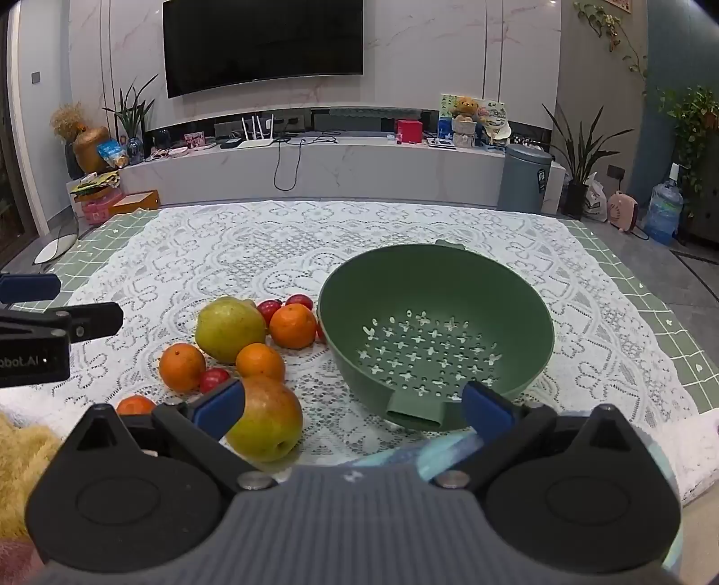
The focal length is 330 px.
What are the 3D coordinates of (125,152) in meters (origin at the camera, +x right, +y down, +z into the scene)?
(-1.558, -1.022, 1.737)

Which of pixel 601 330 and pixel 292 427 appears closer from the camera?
pixel 292 427

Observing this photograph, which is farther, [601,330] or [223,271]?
[223,271]

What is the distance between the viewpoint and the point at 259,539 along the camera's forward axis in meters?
0.040

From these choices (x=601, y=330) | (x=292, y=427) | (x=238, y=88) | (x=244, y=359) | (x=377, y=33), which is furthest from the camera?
(x=238, y=88)

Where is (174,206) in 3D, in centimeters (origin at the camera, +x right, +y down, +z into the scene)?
(-113.8, -61.0, 185.3)

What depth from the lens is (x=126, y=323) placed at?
365 mm

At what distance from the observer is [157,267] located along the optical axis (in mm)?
475

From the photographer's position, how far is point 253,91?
1659 mm

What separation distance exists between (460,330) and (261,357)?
208 mm

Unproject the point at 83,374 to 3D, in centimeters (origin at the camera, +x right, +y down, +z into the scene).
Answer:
(-31.5, 8.3, 29.2)

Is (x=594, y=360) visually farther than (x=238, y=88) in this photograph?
No

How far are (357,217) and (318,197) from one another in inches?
51.52

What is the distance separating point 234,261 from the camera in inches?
18.88

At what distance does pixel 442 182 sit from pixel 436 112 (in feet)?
1.518

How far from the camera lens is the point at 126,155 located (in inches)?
68.59

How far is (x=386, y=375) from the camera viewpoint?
1.014 ft

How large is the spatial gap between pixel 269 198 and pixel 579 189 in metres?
1.874

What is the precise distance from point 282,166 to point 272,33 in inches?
32.11

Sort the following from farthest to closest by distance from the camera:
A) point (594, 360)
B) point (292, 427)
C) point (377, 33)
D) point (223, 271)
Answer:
1. point (377, 33)
2. point (223, 271)
3. point (594, 360)
4. point (292, 427)

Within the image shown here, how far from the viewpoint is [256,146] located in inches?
65.56

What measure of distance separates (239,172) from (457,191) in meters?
1.226

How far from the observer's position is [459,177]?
1681mm
